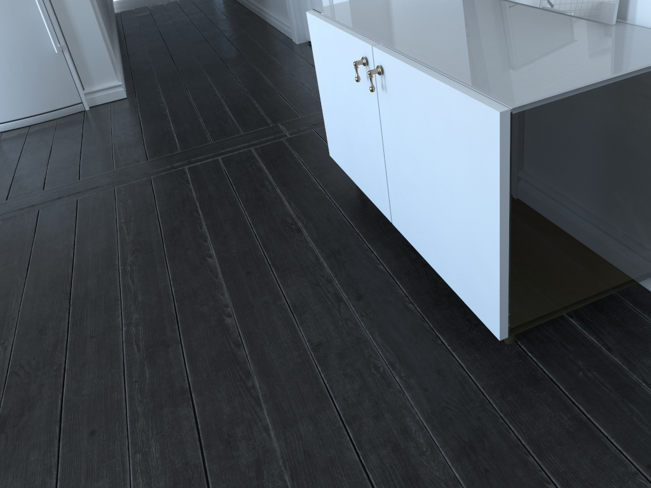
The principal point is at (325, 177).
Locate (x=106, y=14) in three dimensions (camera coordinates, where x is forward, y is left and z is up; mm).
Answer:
(5155, 2017, 1496)

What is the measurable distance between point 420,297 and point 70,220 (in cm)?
163

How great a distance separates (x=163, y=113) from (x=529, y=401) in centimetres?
280

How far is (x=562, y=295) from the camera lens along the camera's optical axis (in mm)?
8692

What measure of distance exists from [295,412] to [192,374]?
0.35 metres

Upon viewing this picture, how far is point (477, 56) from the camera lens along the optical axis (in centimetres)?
722

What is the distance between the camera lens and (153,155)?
2.97 m

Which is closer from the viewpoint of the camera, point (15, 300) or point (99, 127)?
point (15, 300)

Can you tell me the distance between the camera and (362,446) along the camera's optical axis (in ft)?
4.31

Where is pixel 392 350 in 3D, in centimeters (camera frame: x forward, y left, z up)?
(155, -19, -48)

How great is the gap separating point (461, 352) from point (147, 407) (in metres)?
0.86

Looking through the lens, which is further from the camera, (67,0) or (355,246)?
(67,0)

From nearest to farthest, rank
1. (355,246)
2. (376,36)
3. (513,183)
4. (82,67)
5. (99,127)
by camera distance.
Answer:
(355,246), (99,127), (82,67), (376,36), (513,183)

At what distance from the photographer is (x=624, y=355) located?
142 centimetres

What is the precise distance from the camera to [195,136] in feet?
10.2

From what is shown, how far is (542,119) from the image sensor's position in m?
8.83

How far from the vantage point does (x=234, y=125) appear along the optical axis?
3.16m

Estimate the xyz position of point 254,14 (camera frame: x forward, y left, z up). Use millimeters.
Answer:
(5656, 716, 1648)

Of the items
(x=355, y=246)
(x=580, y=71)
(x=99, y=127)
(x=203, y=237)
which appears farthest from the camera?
(x=580, y=71)

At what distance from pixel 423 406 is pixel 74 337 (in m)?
1.13

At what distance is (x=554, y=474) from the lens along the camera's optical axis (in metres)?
1.19

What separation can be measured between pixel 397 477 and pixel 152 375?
0.76 metres

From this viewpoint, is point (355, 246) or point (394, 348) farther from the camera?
point (355, 246)
